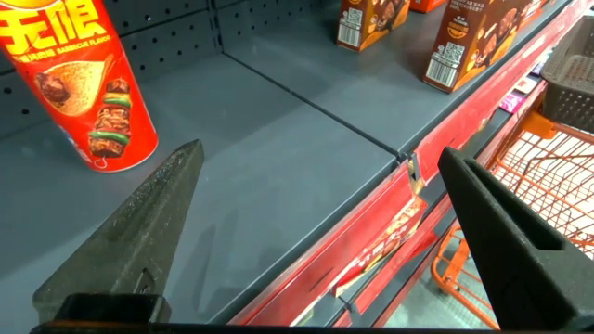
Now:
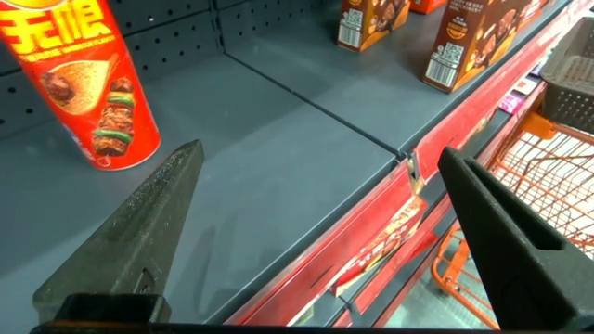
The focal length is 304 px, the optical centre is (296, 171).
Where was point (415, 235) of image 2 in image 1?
[415, 235]
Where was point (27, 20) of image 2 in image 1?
[20, 21]
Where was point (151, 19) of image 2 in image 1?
[149, 19]
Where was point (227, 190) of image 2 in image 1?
[226, 192]
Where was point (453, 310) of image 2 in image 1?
[453, 309]
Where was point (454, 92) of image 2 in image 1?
[454, 92]
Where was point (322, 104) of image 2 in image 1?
[321, 104]
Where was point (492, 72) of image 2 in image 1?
[493, 72]
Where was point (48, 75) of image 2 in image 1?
[43, 76]
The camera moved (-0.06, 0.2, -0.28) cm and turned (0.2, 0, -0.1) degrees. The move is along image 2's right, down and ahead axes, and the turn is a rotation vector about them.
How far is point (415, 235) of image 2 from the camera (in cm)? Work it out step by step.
Match in image 1: (415, 235)
Lens distortion: small
With the camera's turn undone = (415, 235) rotated by (-0.2, 0, 0.1) degrees = (415, 236)
Disparity in y = 236 − 235 = 1 px, too small to triangulate
Depth by eye ≈ 70.6 cm
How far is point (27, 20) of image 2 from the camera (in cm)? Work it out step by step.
Match in image 1: (20, 21)
Lens distortion: small
With the camera's turn undone = (20, 21) rotated by (-0.2, 0, 0.1) degrees = (21, 22)
Disparity in x = 21 − 27 = -6 px, too small to triangulate
Depth by eye ≈ 17.9 cm
